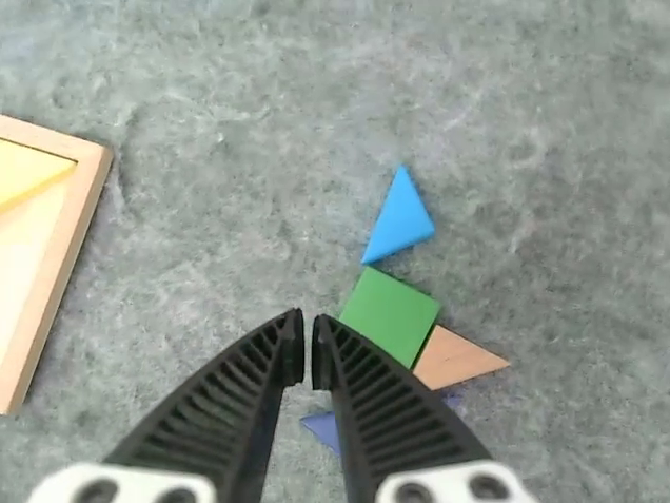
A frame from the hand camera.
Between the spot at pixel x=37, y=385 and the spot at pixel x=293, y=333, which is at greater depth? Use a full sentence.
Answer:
When the spot at pixel x=37, y=385 and the spot at pixel x=293, y=333 are compared by camera distance, the farther is the spot at pixel x=37, y=385.
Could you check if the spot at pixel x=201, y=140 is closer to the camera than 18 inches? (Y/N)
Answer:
Y
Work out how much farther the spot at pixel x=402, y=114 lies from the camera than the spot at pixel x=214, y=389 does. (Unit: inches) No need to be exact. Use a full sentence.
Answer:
Behind the spot at pixel x=214, y=389, at a greater camera distance, sits the spot at pixel x=402, y=114, by 5 inches.
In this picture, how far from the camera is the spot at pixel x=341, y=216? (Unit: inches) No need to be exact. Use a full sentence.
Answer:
Along the camera's viewing axis, the spot at pixel x=341, y=216 is 8 inches out.
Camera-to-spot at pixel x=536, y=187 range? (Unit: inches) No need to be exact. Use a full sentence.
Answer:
Measured from the camera, the spot at pixel x=536, y=187 is 8 inches away.
